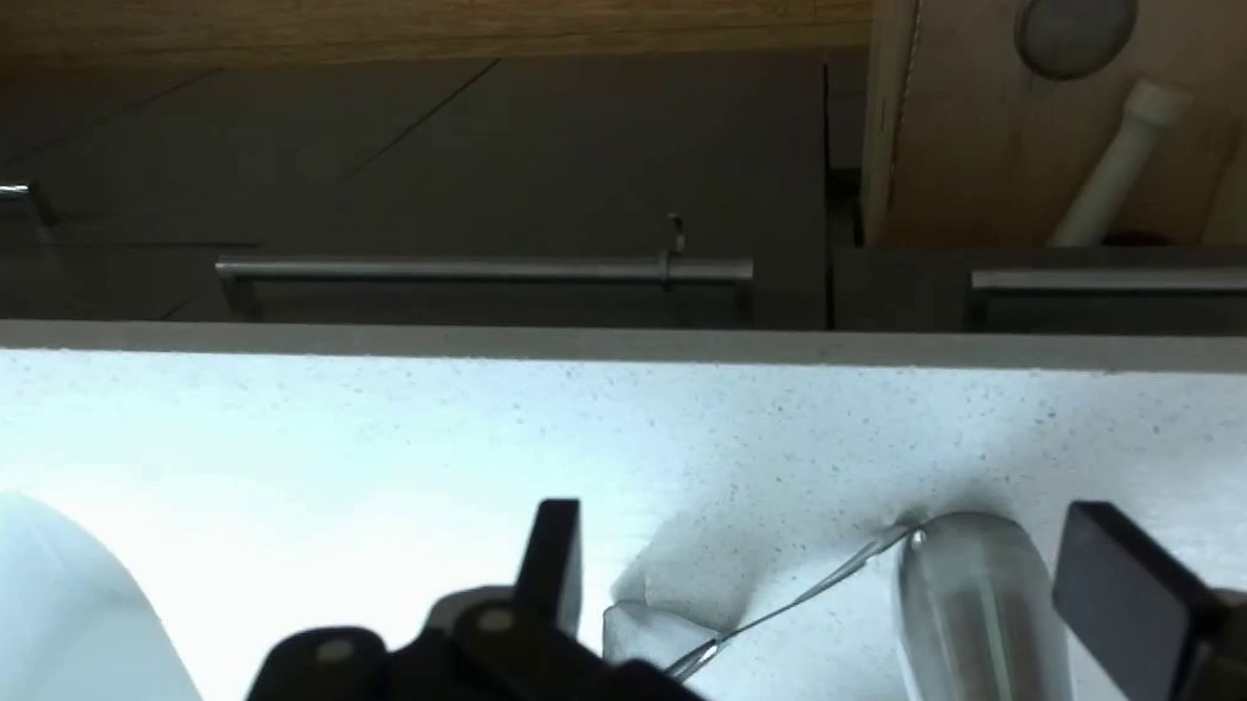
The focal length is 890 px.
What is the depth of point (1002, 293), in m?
0.483
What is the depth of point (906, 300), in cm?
52.7
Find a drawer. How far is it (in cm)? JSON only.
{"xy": [587, 143], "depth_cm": 82.9}
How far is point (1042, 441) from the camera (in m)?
0.448
